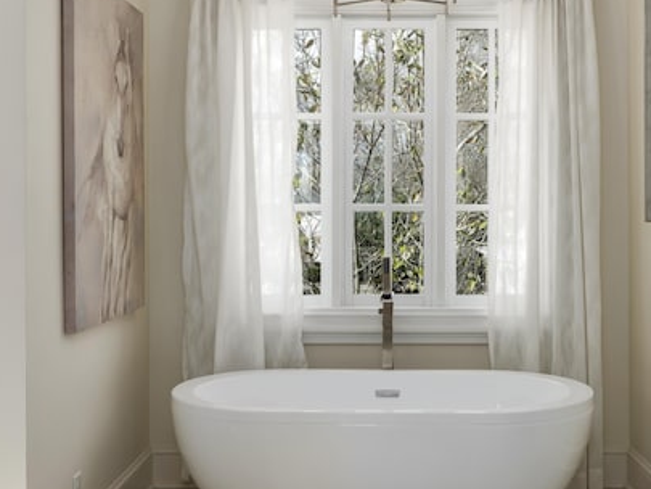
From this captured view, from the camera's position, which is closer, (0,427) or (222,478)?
(0,427)

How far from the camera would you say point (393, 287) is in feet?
13.7

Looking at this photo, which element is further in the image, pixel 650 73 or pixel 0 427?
pixel 650 73

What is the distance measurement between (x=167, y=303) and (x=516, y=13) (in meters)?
2.14

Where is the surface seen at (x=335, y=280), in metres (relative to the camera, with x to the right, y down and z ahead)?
(0.05, 0.18, 4.15)

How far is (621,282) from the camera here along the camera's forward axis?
3971mm

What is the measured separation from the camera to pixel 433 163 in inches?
161

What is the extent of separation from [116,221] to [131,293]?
375mm

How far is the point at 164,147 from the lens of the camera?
411 centimetres

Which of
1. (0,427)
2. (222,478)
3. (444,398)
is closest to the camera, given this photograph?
(0,427)

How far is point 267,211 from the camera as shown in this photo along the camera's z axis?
3.98m

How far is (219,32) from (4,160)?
1.54 metres

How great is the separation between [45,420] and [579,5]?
9.39 feet

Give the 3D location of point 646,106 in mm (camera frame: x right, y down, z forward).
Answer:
(1434, -613, 3691)

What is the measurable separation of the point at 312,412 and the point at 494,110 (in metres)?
1.80

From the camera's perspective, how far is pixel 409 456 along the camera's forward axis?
3022 mm

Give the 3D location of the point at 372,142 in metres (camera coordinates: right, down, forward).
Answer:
(0.23, -0.50, 4.15)

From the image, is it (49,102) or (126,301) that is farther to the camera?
(126,301)

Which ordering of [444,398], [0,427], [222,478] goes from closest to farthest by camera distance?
[0,427] → [222,478] → [444,398]

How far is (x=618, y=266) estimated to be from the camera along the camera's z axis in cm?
397

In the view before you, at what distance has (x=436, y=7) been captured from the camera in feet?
13.3

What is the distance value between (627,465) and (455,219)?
1.43 meters

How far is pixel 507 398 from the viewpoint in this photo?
3.69 meters
